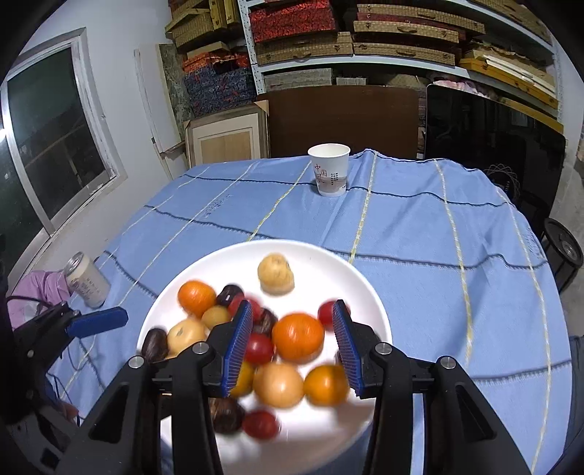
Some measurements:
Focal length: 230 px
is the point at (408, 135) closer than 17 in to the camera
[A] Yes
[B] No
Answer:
[B] No
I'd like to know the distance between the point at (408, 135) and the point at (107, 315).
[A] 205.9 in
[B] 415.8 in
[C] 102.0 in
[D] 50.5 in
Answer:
[D] 50.5 in
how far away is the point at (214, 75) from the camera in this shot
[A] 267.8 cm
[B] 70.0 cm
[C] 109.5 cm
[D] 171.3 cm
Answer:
[C] 109.5 cm
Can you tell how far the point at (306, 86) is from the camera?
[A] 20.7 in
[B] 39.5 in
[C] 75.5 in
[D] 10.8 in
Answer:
[B] 39.5 in
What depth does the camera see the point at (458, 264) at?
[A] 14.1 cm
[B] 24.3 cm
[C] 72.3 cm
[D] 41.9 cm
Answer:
[B] 24.3 cm
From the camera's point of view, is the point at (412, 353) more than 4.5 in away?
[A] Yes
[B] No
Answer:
[A] Yes
